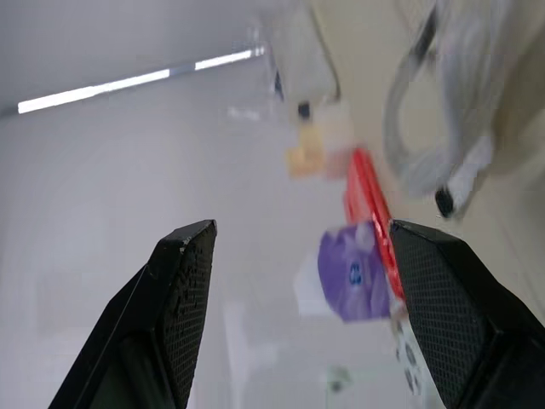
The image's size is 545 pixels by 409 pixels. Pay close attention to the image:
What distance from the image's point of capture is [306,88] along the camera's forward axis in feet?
1.789

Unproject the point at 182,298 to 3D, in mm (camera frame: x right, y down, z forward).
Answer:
(-19, 19, 70)

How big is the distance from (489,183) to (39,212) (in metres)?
0.981

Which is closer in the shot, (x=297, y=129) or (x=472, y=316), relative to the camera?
(x=472, y=316)

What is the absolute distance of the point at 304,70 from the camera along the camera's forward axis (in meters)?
0.566

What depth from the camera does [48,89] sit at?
93.1 cm

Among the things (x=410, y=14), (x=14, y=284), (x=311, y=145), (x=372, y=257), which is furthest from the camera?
(x=14, y=284)

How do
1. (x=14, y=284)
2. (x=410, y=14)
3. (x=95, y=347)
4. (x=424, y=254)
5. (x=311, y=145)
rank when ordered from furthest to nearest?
(x=14, y=284) > (x=311, y=145) > (x=410, y=14) > (x=424, y=254) > (x=95, y=347)

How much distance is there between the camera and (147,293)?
0.209 feet

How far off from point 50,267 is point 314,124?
71.3 centimetres

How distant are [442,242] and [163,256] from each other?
0.062 meters

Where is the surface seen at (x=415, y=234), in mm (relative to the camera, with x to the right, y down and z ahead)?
(36, 7, 86)

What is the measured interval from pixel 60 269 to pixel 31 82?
51.4 centimetres

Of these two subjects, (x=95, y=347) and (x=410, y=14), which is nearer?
(x=95, y=347)

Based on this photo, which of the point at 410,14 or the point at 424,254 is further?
the point at 410,14

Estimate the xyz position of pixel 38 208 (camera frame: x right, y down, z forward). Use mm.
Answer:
(-609, 6, 858)

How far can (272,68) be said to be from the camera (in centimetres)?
61.7

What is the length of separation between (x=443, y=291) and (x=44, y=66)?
108.3 cm

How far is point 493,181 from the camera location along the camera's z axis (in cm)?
20.3

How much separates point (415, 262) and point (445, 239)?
1.1 centimetres

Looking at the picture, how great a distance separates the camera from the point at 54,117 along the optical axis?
991 mm

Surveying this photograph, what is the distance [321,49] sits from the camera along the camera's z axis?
1.948 feet

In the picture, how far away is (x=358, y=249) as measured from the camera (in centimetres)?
40.5
